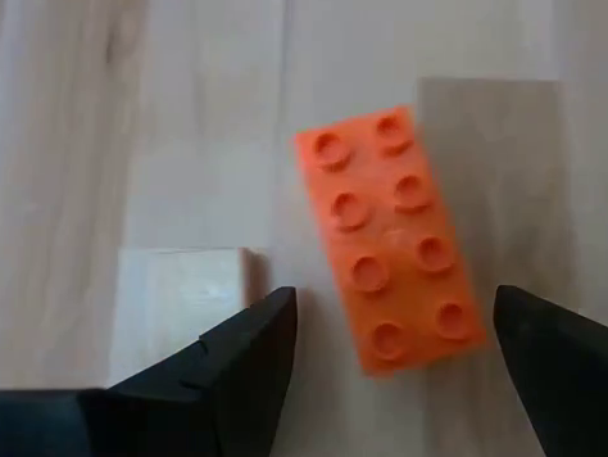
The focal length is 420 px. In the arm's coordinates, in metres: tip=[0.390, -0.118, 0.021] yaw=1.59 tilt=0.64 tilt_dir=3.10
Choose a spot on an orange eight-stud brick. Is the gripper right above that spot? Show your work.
Orange eight-stud brick: pixel (390, 238)
Spot straight below the gripper: (395, 308)
Gap right in the picture ≈ -0.002 m
Gap up in the picture ≈ 0.016 m
Picture right, in the arm's axes = (cos(yaw), sin(yaw)) = (cos(1.59), sin(1.59)) = (-0.019, 1.000)
Picture up, in the arm's axes = (-sin(yaw), cos(yaw)) = (-1.000, -0.019)
Move = gap right × picture right + gap up × picture up = -0.002 × (-0.019, 1.000) + 0.016 × (-1.000, -0.019) = (-0.016, -0.002) m
Goal = tip + move = (0.390, -0.118) + (-0.016, -0.002) = (0.374, -0.120) m
Length of the move = √((-0.016)² + (-0.002)²) = 0.016 m
Lined up (within 0.02 m)? 0.016 < 0.02, so yes
